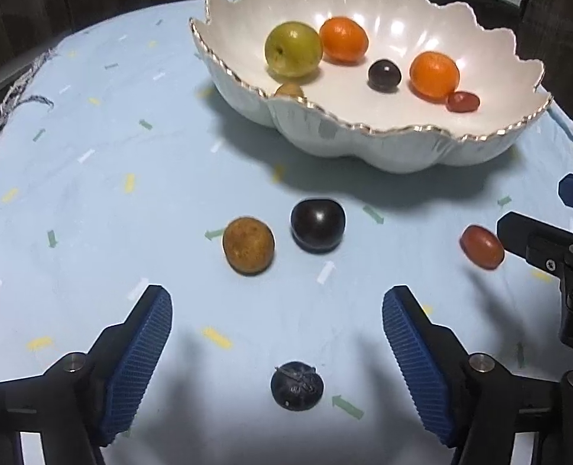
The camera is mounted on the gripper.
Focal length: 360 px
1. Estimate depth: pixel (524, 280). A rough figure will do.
Approx. 183 mm
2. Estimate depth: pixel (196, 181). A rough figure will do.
Approx. 219 mm
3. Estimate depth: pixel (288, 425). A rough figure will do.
Approx. 138 mm
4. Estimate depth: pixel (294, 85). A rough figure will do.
Approx. 259 mm
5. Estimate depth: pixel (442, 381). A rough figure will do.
Approx. 72 mm
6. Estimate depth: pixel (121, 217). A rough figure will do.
Approx. 199 mm
